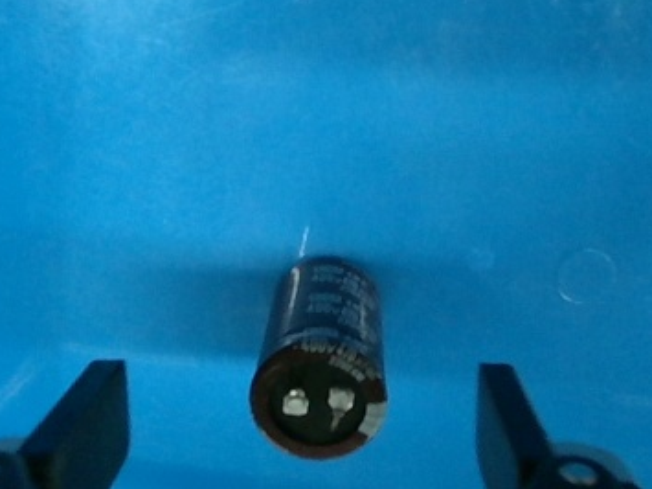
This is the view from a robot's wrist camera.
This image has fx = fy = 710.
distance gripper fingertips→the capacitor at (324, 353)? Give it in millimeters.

21 millimeters

